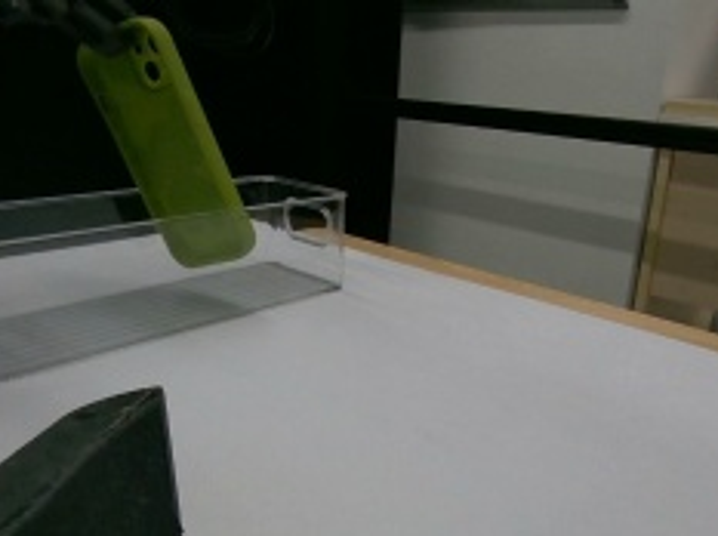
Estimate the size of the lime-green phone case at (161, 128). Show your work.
True span ≈ 13.7 cm
Opposite edges: (126, 55), (225, 260)
Span in pixels = √((225 − 126)² + (260 − 55)²) = 228 px
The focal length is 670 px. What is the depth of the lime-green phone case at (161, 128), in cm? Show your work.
Distance = focal length × true span / span in pixels = 670 × 13.7 / 228 = 40.3 cm
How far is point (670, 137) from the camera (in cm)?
109.9
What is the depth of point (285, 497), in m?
0.27
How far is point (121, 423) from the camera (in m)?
0.08
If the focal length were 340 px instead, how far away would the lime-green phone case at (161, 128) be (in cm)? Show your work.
Distance = focal length × true span / span in pixels = 340 × 13.7 / 228 = 20.4 cm
